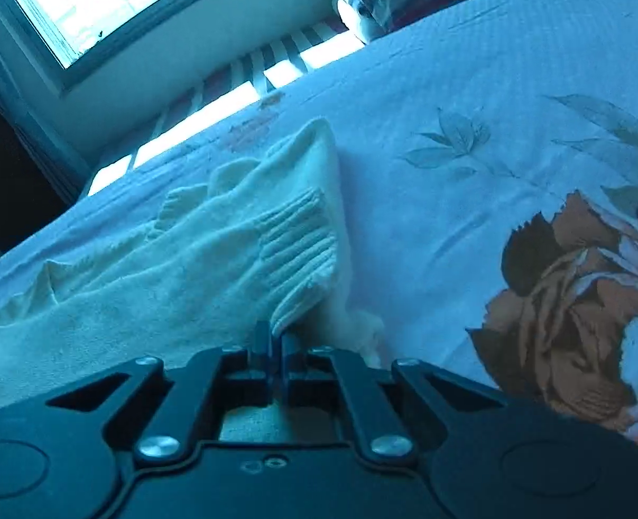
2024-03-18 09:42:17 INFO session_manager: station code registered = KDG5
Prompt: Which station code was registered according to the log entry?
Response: The registered station code is KDG5.

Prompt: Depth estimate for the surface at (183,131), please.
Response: about 132 cm

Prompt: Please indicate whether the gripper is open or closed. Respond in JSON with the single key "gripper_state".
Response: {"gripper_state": "closed"}

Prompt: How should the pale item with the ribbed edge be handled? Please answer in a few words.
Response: Gently, without stretching the fabric.

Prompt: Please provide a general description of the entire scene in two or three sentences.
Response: A pale fabric item with a ribbed edge lies on a light sheet printed with a large brown flower and leaves. A dark gripper is visible in the foreground. In the background, sunlight from a window falls across a striped surface.

